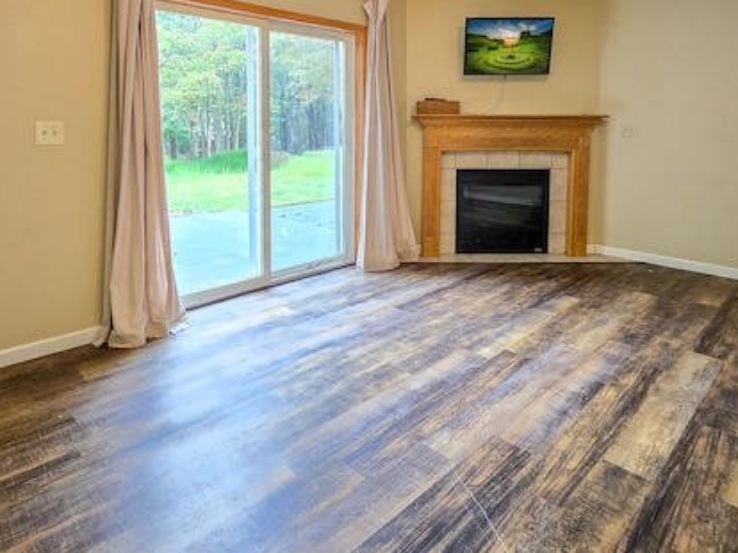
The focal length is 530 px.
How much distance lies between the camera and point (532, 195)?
5137mm

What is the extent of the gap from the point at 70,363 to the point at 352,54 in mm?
3189

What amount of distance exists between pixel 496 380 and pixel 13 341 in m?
2.61

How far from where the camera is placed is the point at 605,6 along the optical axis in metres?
4.71

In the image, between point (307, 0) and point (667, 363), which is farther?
point (307, 0)

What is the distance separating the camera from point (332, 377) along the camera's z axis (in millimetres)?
2779

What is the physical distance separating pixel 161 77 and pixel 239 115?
635 millimetres

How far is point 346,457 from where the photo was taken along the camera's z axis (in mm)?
2128

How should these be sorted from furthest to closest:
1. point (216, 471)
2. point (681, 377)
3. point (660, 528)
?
point (681, 377) → point (216, 471) → point (660, 528)

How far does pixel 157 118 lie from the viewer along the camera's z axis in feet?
10.6

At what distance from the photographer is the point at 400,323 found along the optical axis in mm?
3504

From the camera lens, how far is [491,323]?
348 cm

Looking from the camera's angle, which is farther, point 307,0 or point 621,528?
point 307,0

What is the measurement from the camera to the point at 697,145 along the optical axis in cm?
441

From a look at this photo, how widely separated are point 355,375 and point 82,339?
1.71m

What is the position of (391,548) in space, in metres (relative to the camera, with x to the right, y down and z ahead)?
(0.07, 0.81, 1.68)

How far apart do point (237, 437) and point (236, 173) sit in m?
2.26

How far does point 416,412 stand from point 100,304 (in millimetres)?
2104

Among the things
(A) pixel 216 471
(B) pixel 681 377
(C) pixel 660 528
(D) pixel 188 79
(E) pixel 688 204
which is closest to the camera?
(C) pixel 660 528

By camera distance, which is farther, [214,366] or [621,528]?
[214,366]

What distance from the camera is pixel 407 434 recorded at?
2268mm

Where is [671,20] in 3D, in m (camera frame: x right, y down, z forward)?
(2.65, -2.24, 4.37)

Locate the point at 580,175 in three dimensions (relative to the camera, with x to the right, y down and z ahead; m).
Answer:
(2.05, -0.98, 5.00)
